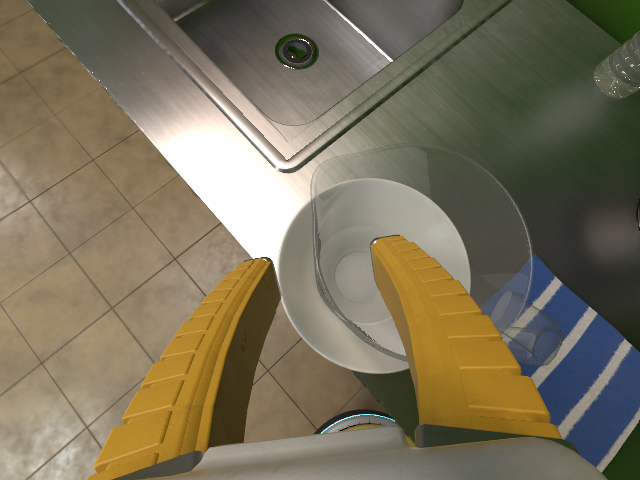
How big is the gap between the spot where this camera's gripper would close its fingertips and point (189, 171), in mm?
253

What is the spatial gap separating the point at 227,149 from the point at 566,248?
430 mm

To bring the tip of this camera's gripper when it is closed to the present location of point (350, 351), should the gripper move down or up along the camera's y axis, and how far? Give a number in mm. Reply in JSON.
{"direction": "down", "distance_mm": 76}

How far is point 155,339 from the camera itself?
3.702 ft

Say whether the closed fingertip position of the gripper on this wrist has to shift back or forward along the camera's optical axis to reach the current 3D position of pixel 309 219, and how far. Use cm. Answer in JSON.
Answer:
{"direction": "forward", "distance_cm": 10.0}

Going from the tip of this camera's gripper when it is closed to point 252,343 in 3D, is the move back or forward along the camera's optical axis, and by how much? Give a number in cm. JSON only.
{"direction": "back", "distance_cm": 4.7}

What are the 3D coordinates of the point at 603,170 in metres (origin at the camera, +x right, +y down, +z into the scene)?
(0.375, -0.092, 0.380)

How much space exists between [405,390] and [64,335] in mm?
1365

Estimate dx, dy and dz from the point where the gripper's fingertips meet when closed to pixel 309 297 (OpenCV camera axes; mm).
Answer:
(-12, 35, 102)

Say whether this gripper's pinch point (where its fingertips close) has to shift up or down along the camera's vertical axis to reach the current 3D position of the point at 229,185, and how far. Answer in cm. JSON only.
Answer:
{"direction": "up", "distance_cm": 8.3}

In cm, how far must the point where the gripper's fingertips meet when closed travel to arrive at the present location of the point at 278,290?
2.9

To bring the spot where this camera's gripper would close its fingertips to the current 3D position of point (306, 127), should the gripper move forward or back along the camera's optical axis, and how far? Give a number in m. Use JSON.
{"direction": "forward", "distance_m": 0.194}

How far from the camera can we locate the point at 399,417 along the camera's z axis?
0.961 ft

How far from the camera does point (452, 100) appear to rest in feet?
1.277

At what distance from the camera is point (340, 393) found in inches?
44.45

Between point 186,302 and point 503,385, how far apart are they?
127.2 centimetres

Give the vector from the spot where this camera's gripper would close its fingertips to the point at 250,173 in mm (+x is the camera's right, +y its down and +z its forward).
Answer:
(-86, -98, 177)

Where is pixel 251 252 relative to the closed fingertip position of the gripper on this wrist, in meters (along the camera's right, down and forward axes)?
(-0.079, -0.005, 0.154)

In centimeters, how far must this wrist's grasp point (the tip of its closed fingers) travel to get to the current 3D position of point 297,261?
10.1

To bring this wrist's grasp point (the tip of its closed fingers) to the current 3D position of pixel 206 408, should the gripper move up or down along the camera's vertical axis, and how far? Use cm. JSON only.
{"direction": "down", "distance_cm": 2.4}
